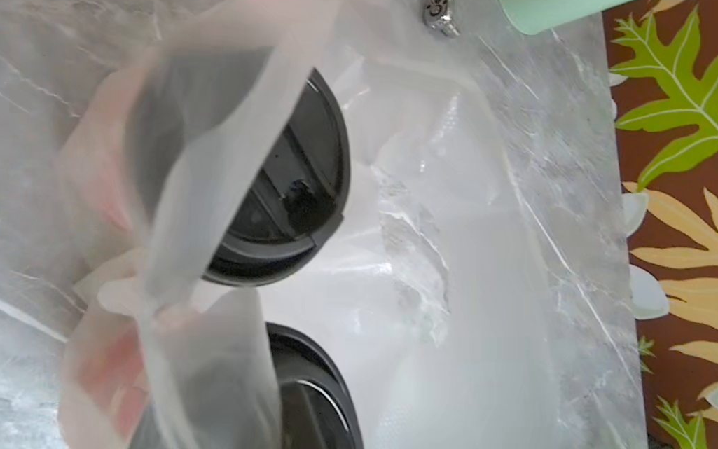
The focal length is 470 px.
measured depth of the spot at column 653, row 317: 76.1 centimetres
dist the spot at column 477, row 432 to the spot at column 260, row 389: 46.9 centimetres
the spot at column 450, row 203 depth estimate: 49.9 centimetres
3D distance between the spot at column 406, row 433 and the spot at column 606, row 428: 32.7 centimetres
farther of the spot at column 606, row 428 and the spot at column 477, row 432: the spot at column 606, row 428
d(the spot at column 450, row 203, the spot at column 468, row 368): 15.0 centimetres
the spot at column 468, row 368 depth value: 51.2 centimetres
